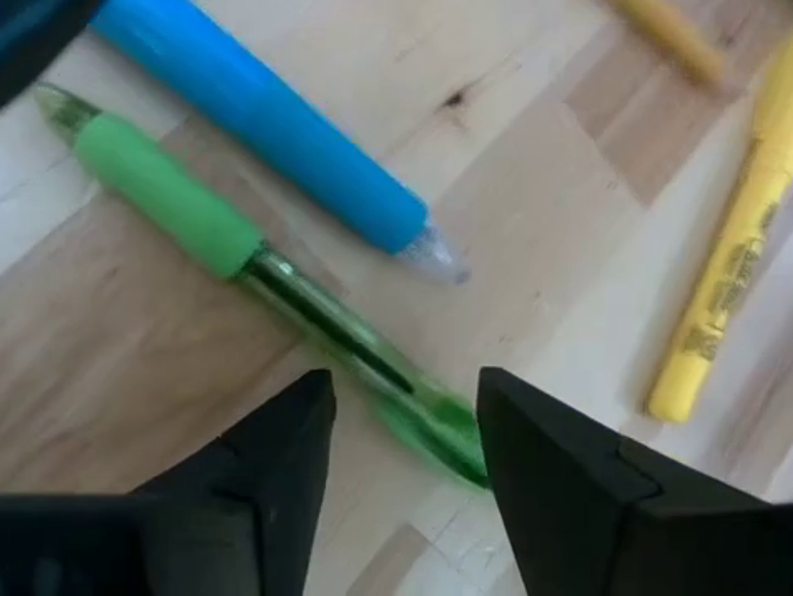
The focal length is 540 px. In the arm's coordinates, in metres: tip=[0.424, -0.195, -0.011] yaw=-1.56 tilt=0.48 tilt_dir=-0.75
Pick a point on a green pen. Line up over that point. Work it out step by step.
Green pen: pixel (424, 412)
Spot straight below the gripper: (406, 395)
Gap right in the picture ≈ -0.001 m
Gap up in the picture ≈ -0.001 m
Picture right, in the arm's axes = (cos(yaw), sin(yaw)) = (cos(-1.56), sin(-1.56)) = (0.011, -1.000)
Picture up, in the arm's axes = (-sin(yaw), cos(yaw)) = (1.000, 0.011)
Move = gap right × picture right + gap up × picture up = -0.001 × (0.011, -1.000) + (-0.001) × (1.000, 0.011) = (-0.001, 0.001) m
New position = tip + move = (0.424, -0.195) + (-0.001, 0.001) = (0.423, -0.194) m
Distance to move = √((-0.001)² + 0.001²) = 0.001 m
Lined up to begin with (within 0.02 m)? 0.001 < 0.02, so yes
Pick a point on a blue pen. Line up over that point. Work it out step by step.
Blue pen: pixel (158, 29)
Spot straight below the gripper: (406, 395)
Gap right in the picture ≈ -0.046 m
Gap up in the picture ≈ 0.063 m
Picture right, in the arm's axes = (cos(yaw), sin(yaw)) = (cos(-1.56), sin(-1.56)) = (0.011, -1.000)
Picture up, in the arm's axes = (-sin(yaw), cos(yaw)) = (1.000, 0.011)
Move = gap right × picture right + gap up × picture up = -0.046 × (0.011, -1.000) + 0.063 × (1.000, 0.011) = (0.062, 0.047) m
New position = tip + move = (0.424, -0.195) + (0.062, 0.047) = (0.486, -0.148) m
Distance to move = √(0.062² + 0.047²) = 0.078 m
Lined up to begin with (within 0.02 m)? 0.078 ≥ 0.02, so no
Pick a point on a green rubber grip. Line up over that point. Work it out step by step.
Green rubber grip: pixel (221, 238)
Spot straight below the gripper: (406, 395)
Gap right in the picture ≈ -0.038 m
Gap up in the picture ≈ 0.029 m
Picture right, in the arm's axes = (cos(yaw), sin(yaw)) = (cos(-1.56), sin(-1.56)) = (0.011, -1.000)
Picture up, in the arm's axes = (-sin(yaw), cos(yaw)) = (1.000, 0.011)
Move = gap right × picture right + gap up × picture up = -0.038 × (0.011, -1.000) + 0.029 × (1.000, 0.011) = (0.029, 0.038) m
New position = tip + move = (0.424, -0.195) + (0.029, 0.038) = (0.453, -0.157) m
Distance to move = √(0.029² + 0.038²) = 0.048 m
Lined up to begin with (within 0.02 m)? 0.048 ≥ 0.02, so no
